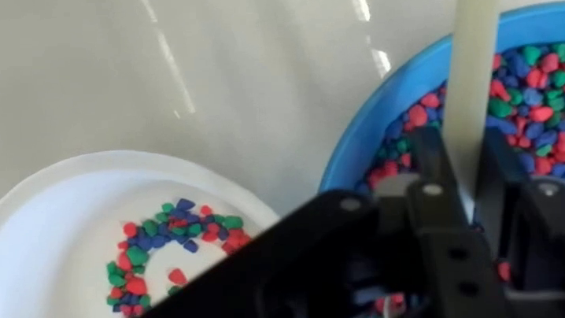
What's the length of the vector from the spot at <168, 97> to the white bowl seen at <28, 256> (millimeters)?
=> Best guess: 88 mm.
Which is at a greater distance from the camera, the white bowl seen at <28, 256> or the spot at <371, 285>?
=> Farther: the white bowl seen at <28, 256>
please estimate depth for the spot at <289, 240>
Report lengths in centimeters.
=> I'd estimate 11.0 cm.
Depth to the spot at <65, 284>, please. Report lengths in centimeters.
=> 28.8 cm from the camera.
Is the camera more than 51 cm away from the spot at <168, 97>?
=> no
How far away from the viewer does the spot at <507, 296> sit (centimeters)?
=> About 8.7 cm from the camera.
